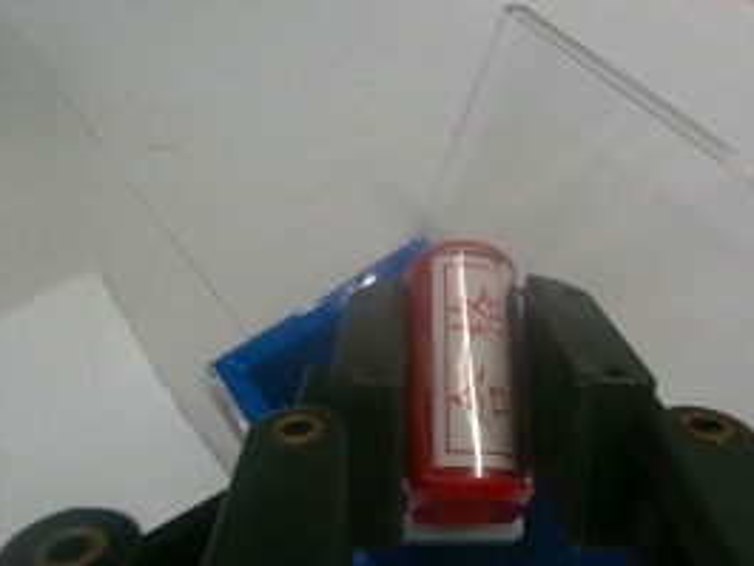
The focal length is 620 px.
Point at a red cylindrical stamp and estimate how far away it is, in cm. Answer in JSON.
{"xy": [465, 465], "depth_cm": 8.7}
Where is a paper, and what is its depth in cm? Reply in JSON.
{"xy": [29, 428], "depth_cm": 20.0}
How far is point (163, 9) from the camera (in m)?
0.322
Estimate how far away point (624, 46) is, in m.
0.294
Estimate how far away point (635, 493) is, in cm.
7.6
